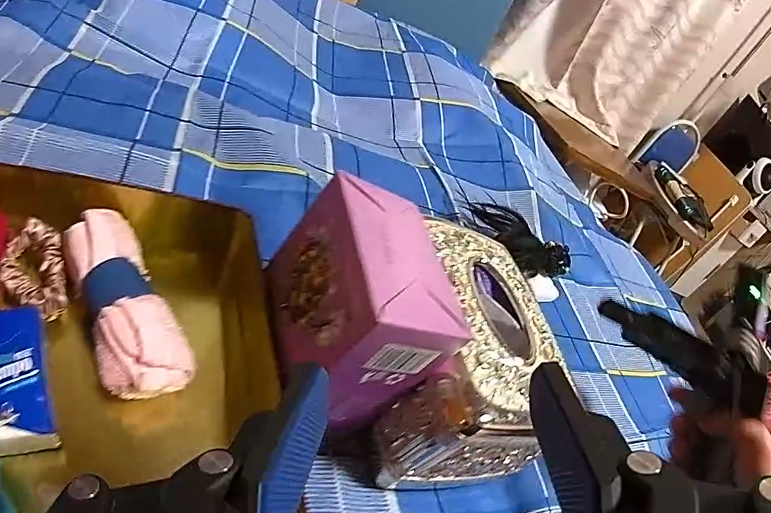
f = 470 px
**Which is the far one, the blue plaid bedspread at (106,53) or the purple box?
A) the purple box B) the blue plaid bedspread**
B)

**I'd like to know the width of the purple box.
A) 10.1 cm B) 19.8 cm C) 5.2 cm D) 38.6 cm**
A)

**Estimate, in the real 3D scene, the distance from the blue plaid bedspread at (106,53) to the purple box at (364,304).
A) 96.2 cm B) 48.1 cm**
B)

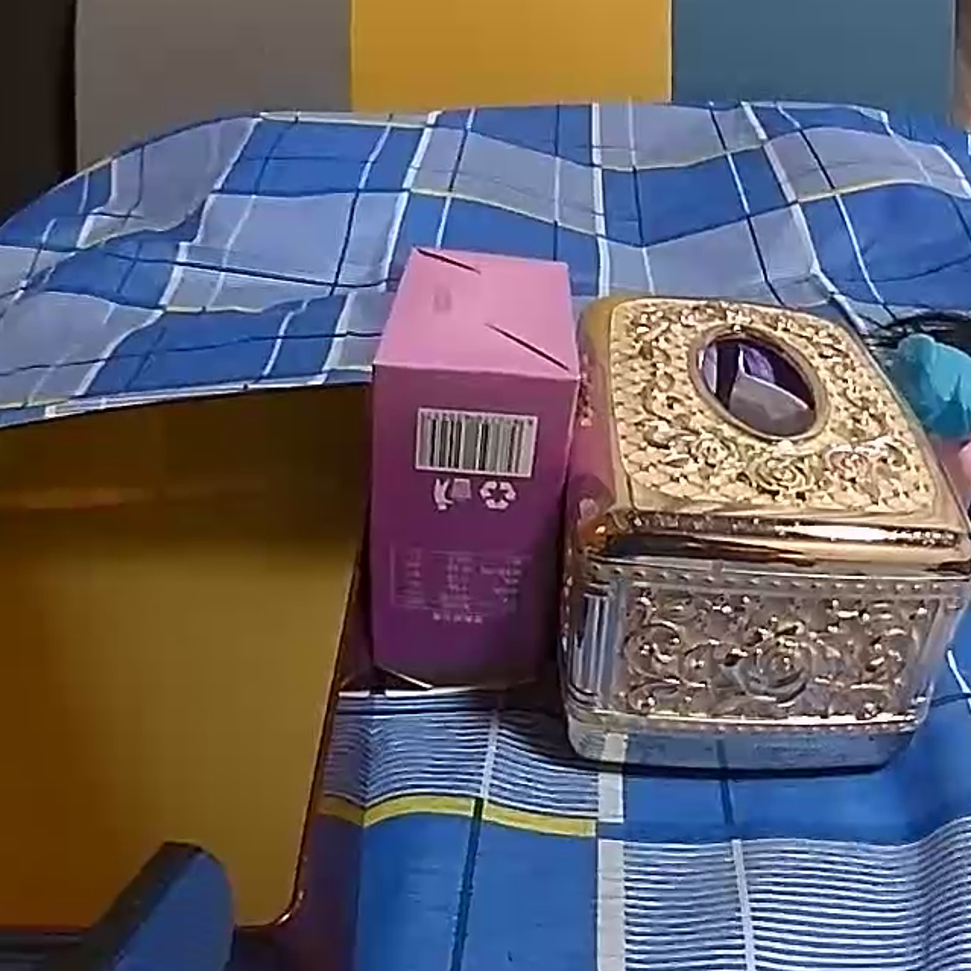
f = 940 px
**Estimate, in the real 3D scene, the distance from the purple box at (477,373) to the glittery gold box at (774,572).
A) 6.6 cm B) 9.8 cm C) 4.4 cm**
B)

